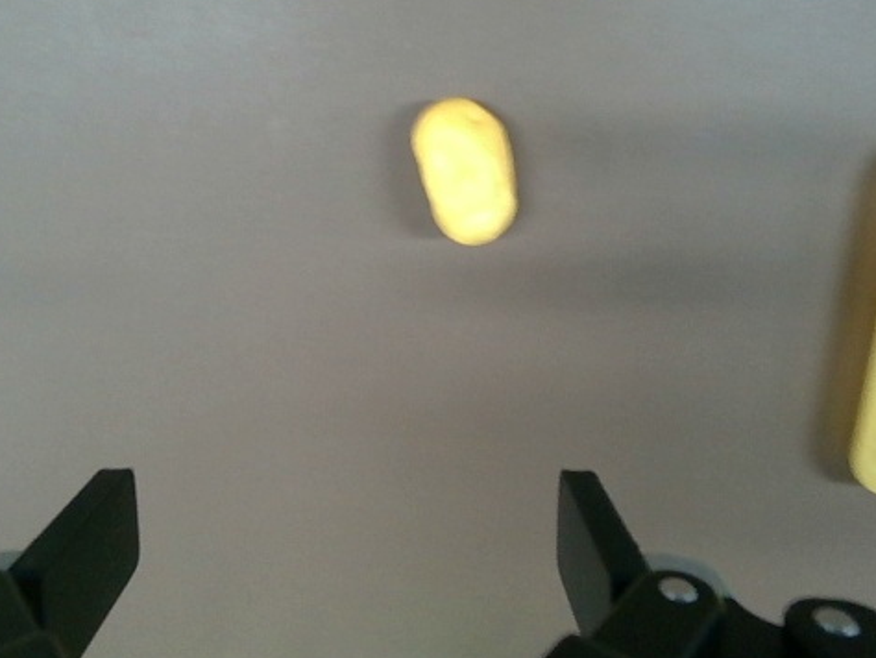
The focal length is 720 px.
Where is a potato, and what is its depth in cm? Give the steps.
Position in the image: (462, 170)
Endpoints: (447, 98), (489, 241)
Apparent size = sqrt((489 - 447)^2 + (241 - 98)^2) = 149 px
Real size: about 9.4 cm
Depth = focal length * real size / apparent size = 720 * 9.4 / 149 = 45.4 cm
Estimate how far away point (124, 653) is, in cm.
60.3
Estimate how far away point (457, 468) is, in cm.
54.5
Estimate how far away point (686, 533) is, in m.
0.550
